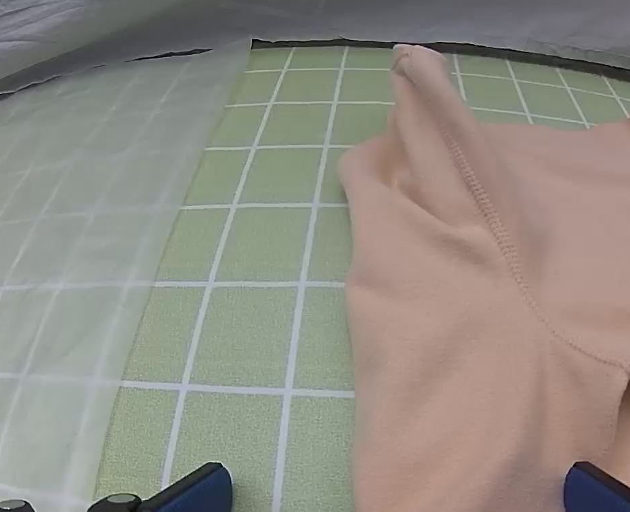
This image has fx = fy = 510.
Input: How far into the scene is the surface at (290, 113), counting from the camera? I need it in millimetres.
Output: about 284 mm
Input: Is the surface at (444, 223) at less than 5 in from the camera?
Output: nope
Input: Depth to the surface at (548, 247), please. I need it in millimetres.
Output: about 186 mm
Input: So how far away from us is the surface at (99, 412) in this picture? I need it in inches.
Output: about 6.5 in
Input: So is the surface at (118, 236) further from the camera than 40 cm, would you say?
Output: nope
